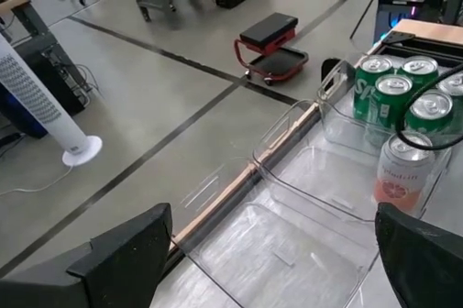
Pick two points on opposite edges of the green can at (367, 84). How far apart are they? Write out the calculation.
Physical span ≈ 11.2 cm
Edge pixels: (353, 110), (383, 56)
Span in the image = sqrt((383 - 353)^2 + (110 - 56)^2) = 62 px
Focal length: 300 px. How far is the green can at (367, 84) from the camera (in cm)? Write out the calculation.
Distance = focal length * physical span / span in the image = 300 * 11.2 / 62 = 54.2 cm
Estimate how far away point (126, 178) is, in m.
1.936
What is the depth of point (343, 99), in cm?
67.5
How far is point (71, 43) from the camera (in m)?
3.567
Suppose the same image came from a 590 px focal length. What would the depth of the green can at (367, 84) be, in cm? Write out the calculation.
Distance = focal length * physical span / span in the image = 590 * 11.2 / 62 = 106.6 cm
